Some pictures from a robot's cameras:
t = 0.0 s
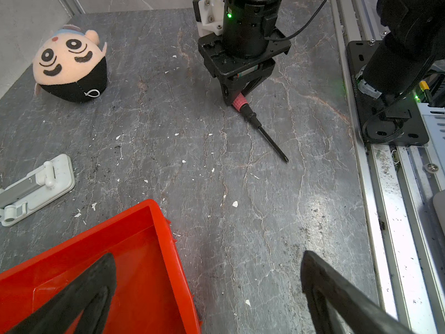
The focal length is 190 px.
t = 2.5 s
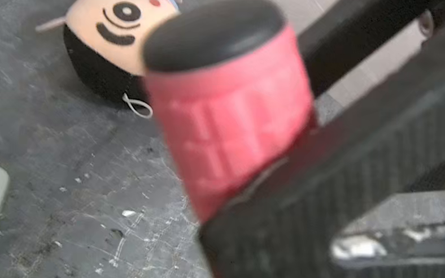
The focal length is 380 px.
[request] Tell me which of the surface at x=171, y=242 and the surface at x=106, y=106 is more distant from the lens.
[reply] the surface at x=106, y=106
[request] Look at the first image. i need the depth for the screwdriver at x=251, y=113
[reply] about 29.9 cm
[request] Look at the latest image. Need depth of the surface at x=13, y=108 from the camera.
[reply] about 38.4 cm
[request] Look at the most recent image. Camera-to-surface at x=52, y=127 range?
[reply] about 38.4 cm
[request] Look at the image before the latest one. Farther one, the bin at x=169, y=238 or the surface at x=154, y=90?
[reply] the surface at x=154, y=90
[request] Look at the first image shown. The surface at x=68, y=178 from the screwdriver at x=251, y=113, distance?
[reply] about 30.0 cm
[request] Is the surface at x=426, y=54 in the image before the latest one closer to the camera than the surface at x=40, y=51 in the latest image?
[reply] yes
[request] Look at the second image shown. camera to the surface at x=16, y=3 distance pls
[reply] about 48.3 cm
